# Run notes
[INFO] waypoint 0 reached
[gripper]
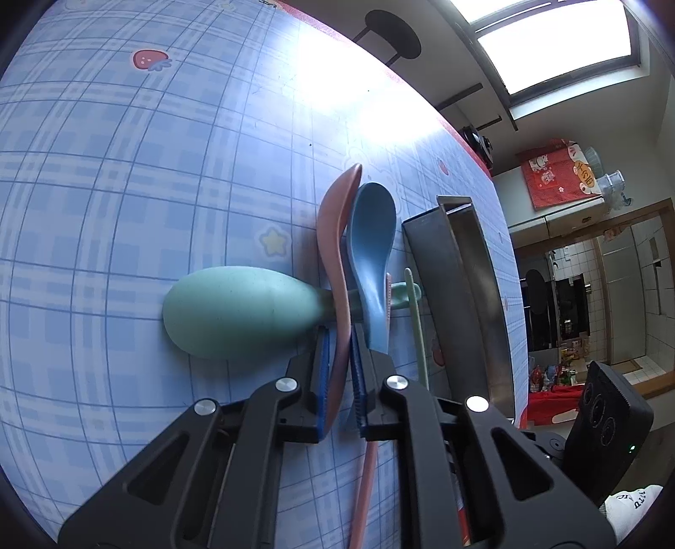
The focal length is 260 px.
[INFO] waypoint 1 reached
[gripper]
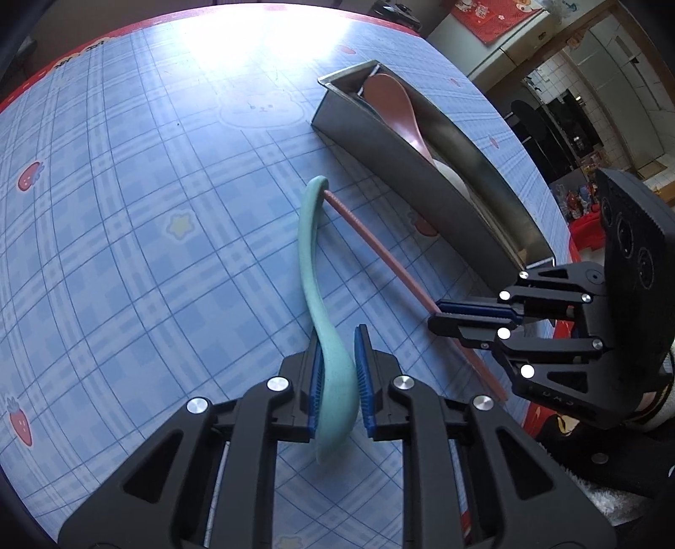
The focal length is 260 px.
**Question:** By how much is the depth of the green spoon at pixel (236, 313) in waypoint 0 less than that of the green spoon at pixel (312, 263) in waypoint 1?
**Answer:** 0.043 meters.

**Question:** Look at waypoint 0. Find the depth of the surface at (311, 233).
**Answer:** 0.138 meters.

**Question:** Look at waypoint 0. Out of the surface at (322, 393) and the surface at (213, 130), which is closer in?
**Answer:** The surface at (322, 393).

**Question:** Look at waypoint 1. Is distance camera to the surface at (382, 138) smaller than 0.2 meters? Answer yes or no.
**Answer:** Yes.

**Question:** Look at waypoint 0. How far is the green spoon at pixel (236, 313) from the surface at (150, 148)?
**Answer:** 0.085 meters.

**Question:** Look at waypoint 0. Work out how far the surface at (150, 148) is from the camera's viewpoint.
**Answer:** 0.085 meters.

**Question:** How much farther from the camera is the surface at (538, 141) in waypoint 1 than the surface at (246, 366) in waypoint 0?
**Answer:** 0.839 meters.

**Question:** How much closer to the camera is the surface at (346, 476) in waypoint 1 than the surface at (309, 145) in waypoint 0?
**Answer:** 0.046 meters.

